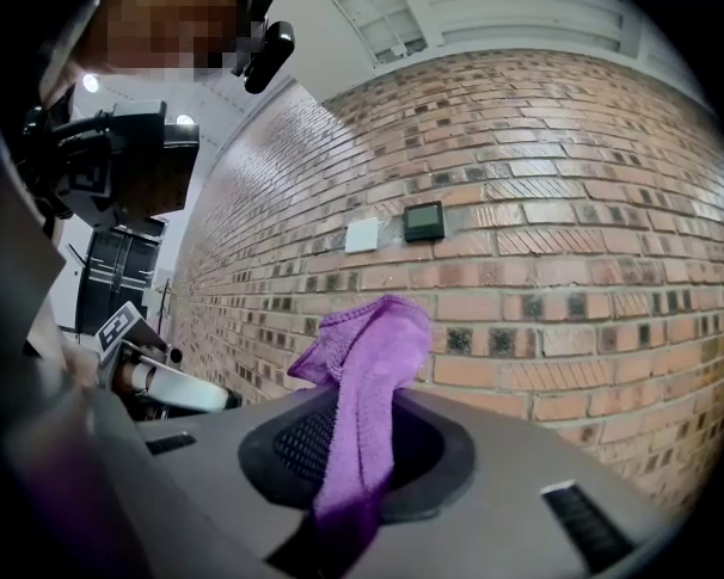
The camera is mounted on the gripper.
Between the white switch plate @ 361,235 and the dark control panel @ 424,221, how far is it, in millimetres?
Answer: About 163 millimetres
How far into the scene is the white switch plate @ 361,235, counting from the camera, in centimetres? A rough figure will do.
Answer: About 46 centimetres
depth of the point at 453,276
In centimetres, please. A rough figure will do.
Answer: About 33 centimetres
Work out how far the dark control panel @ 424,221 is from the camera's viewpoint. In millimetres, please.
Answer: About 368 millimetres
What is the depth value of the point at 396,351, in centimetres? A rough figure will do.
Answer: About 10 centimetres
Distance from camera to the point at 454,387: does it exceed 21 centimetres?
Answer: Yes
